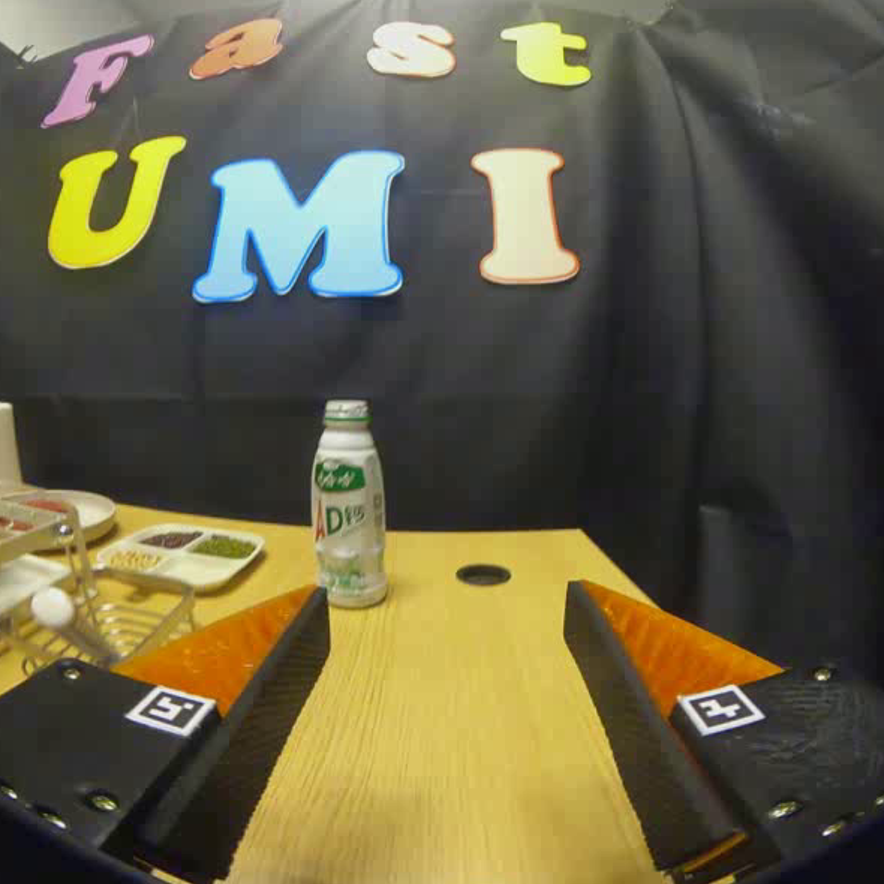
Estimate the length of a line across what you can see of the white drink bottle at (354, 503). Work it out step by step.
Physical size ≈ 5.7 cm
Endpoints: (312, 506), (384, 502)
Size in the image = √((384 - 312)² + (506 - 502)²) = 72 px
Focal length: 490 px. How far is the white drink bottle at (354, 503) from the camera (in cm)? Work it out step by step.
Distance from the camera = focal length · physical size / size in the image = 490 · 5.7 / 72 = 38.8 cm
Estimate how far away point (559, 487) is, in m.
0.739
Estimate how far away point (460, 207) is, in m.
0.740
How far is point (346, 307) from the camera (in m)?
0.720
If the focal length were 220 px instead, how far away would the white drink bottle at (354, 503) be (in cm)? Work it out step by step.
Distance from the camera = focal length · physical size / size in the image = 220 · 5.7 / 72 = 17.4 cm
